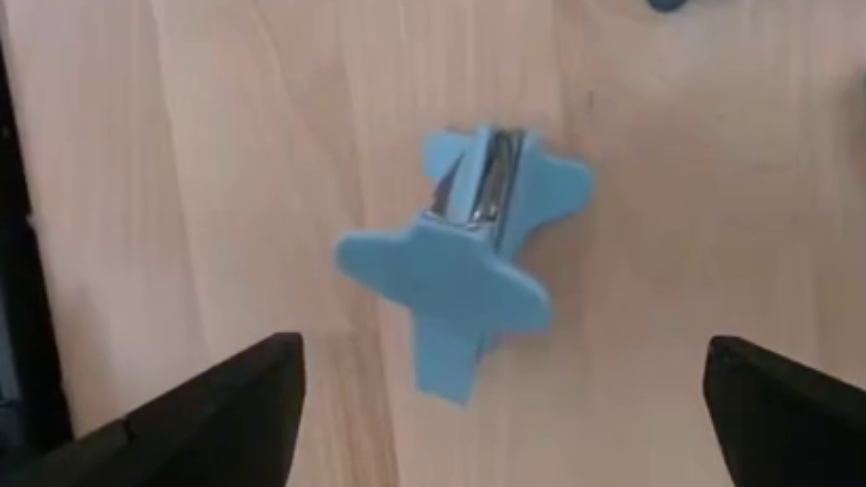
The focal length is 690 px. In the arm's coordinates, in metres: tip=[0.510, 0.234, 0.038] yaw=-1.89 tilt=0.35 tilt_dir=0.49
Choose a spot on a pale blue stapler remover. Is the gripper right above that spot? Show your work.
Pale blue stapler remover: at (435, 263)
Spot straight below the gripper: (550, 313)
Offset right in the picture ≈ -0.014 m
Offset up in the picture ≈ 0.016 m
Picture right, in the arm's axes = (cos(yaw), sin(yaw)) = (cos(-1.89), sin(-1.89)) = (-0.314, -0.949)
Picture up, in the arm's axes = (-sin(yaw), cos(yaw)) = (0.949, -0.314)
Move = offset right · picture right + offset up · picture up = -0.014 · (-0.314, -0.949) + 0.016 · (0.949, -0.314) = (0.020, 0.008) m
New position = tip + move = (0.510, 0.234) + (0.020, 0.008) = (0.530, 0.242) m
Length of the move = √(0.020² + 0.008²) = 0.022 m
Lined up (within 0.02 m)? 0.022 ≥ 0.02, so no
